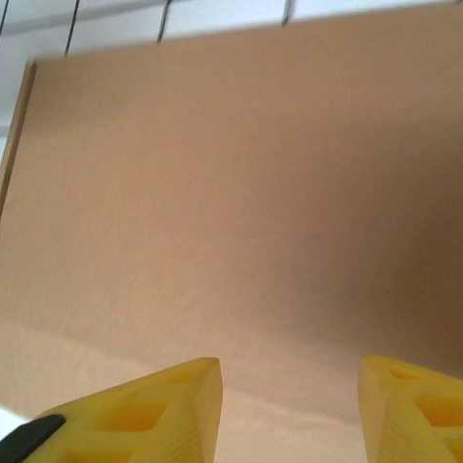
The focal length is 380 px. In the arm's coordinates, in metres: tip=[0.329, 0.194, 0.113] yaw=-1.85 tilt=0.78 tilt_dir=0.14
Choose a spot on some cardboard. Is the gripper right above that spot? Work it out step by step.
Cardboard: pixel (288, 202)
Going straight down, the gripper lands at: (341, 359)
Error right in the picture ≈ -0.018 m
Error up in the picture ≈ 0.062 m
Picture right, in the arm's axes = (cos(yaw), sin(yaw)) = (cos(-1.85), sin(-1.85)) = (-0.276, -0.961)
Picture up, in the arm's axes = (-sin(yaw), cos(yaw)) = (0.961, -0.276)
Move = error right · picture right + error up · picture up = -0.018 · (-0.276, -0.961) + 0.062 · (0.961, -0.276) = (0.065, 0.000) m
Goal = tip + move = (0.329, 0.194) + (0.065, 0.000) = (0.394, 0.194) m
Distance to move = √(0.065² + 0.000²) = 0.065 m
Lined up (within 0.02 m)? 0.065 ≥ 0.02, so no
